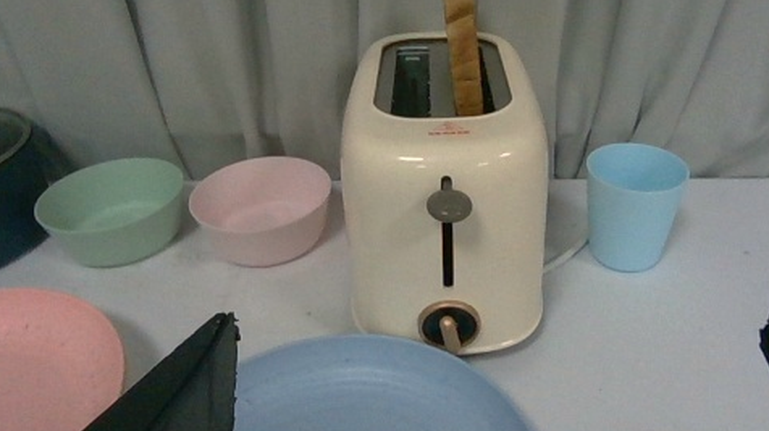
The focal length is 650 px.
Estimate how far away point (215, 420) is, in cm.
9.3
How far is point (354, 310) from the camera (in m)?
0.44
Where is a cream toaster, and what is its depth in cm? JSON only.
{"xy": [445, 189], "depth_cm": 35.0}
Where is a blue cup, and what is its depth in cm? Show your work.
Location: (621, 217)
Endpoints: (638, 144), (638, 270)
Apparent size = 270 - 144 = 126 px
Actual size: about 10.1 cm
Depth = focal length * actual size / apparent size = 650 * 10.1 / 126 = 52.1 cm
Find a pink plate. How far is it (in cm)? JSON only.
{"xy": [10, 367], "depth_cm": 43.0}
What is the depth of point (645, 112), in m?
0.57
